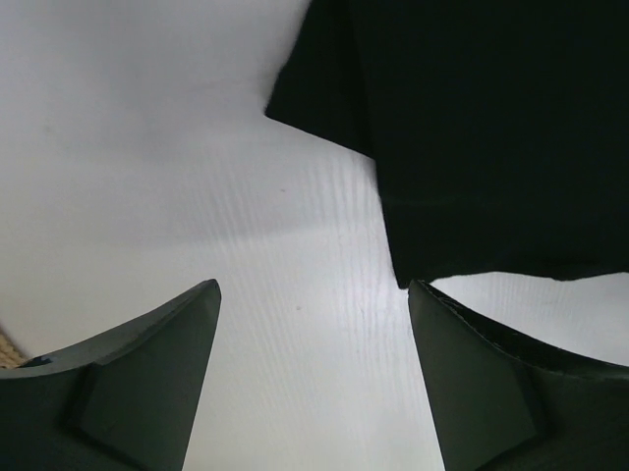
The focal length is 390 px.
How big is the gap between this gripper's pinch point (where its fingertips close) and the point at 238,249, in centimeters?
8.0

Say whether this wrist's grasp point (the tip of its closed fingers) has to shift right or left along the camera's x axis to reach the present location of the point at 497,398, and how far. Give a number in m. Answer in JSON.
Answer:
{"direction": "right", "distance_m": 0.039}

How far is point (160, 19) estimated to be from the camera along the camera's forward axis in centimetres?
15.2

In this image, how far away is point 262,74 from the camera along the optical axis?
0.544 ft

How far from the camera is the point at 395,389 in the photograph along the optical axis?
299 millimetres

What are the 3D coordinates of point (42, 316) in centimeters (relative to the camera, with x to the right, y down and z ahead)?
(-16.7, 4.6, 23.3)

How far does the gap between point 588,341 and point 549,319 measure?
0.050m

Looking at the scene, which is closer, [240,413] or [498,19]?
[498,19]

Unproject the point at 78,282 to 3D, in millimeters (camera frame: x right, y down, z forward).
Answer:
(-138, 23, 220)

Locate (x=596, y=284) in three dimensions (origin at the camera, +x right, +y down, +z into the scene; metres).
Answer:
(0.186, 0.028, 0.254)

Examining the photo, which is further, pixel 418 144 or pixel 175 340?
pixel 418 144

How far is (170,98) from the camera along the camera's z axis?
0.168m

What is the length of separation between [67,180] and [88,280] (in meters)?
0.063

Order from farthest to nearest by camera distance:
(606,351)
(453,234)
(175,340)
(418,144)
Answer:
(606,351) → (453,234) → (418,144) → (175,340)

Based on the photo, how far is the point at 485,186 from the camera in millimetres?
196

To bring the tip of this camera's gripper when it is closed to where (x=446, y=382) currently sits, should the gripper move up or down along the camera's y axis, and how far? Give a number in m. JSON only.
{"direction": "down", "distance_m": 0.023}

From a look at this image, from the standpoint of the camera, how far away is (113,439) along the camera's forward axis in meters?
0.075

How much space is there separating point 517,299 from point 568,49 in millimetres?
154

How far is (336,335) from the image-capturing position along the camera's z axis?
26.0cm

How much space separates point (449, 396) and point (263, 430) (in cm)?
25.1

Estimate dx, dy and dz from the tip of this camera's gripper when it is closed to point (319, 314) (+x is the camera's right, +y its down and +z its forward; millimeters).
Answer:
(4, 30, 99)

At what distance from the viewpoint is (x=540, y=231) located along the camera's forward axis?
8.21 inches

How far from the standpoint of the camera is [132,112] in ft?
0.559

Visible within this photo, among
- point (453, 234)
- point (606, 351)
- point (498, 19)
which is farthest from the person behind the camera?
point (606, 351)

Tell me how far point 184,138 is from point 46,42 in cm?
6.2

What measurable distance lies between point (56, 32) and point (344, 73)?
0.116 meters
